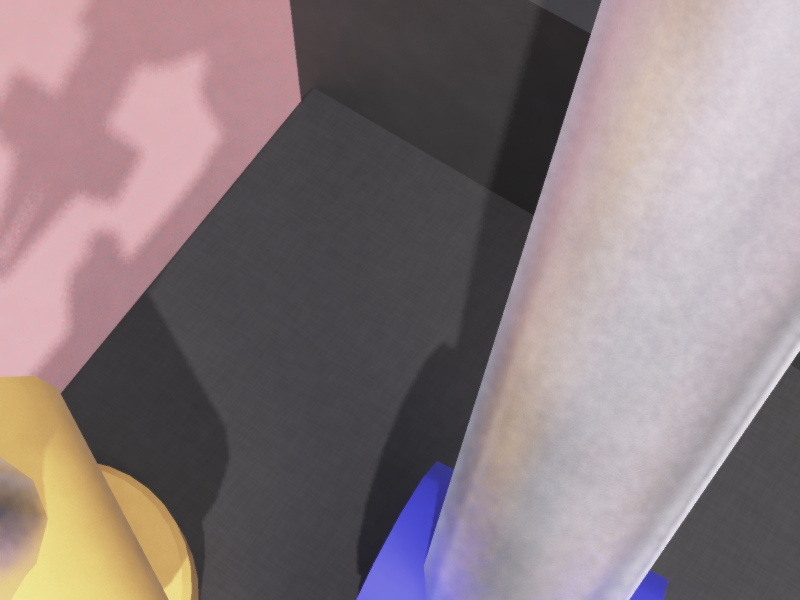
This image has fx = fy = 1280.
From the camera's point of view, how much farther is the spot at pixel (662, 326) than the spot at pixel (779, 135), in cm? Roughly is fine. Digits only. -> 6
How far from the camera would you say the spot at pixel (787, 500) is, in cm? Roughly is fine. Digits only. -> 70
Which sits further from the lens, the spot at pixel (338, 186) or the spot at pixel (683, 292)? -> spot at pixel (338, 186)
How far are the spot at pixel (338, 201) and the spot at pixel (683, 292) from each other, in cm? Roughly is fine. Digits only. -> 49
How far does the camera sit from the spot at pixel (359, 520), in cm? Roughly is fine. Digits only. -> 70
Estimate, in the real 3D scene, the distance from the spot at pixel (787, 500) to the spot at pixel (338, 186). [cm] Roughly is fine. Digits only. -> 32
